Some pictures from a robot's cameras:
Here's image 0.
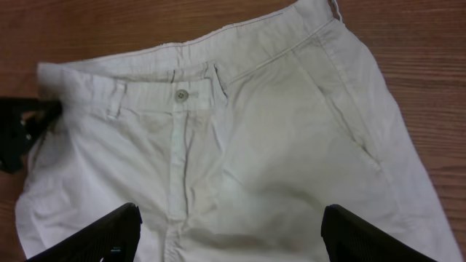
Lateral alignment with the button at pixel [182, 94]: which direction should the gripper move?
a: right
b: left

b

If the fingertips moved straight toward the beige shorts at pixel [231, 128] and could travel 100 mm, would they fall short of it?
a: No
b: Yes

b

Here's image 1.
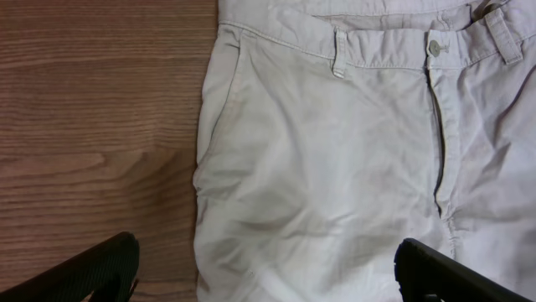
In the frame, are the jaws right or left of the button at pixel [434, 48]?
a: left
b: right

a

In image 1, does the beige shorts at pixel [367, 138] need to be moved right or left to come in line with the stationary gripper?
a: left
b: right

a

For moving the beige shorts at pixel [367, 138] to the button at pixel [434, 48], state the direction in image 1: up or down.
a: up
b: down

a

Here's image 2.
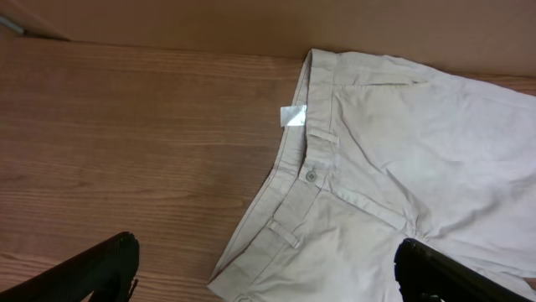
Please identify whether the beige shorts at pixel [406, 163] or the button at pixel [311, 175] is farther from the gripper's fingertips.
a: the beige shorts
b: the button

a

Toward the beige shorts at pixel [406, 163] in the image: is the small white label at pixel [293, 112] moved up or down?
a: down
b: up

a

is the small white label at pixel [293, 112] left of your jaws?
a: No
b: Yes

a

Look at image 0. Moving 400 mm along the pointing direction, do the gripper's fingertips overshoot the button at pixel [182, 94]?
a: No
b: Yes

b

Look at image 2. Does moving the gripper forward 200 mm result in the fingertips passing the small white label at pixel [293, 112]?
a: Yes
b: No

b

